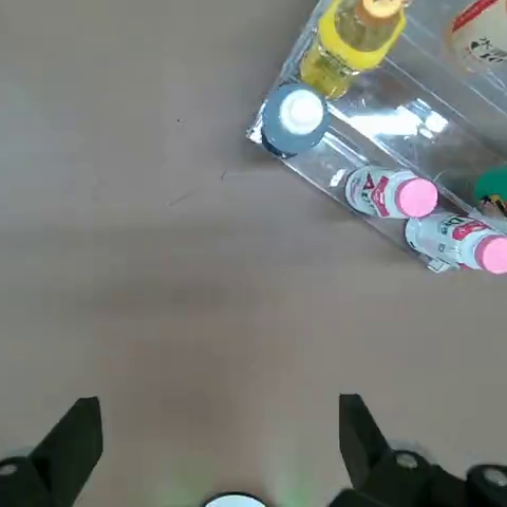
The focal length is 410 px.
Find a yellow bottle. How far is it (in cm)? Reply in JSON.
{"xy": [358, 31], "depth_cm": 30.3}
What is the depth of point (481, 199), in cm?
49.4
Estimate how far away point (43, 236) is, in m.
0.631
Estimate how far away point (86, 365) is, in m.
0.675
